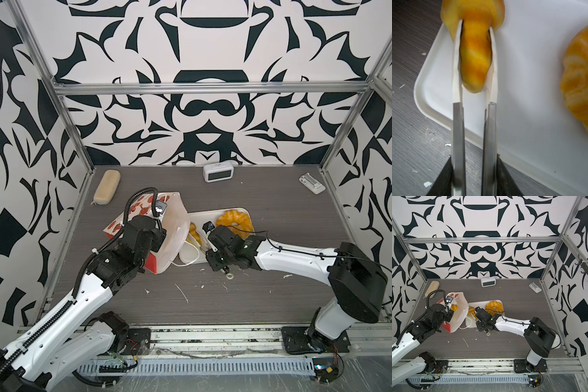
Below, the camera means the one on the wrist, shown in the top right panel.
From the fingertips, the distance to the glossy golden croissant-like roll near (474, 64) comes to 80 mm.
The gripper is lined up with the flat white tray near (528, 85) once it moves 73 mm right and 37 mm up.
Along the tool axis, the flat white tray near (528, 85) sits beyond the tool tip by 75 mm.
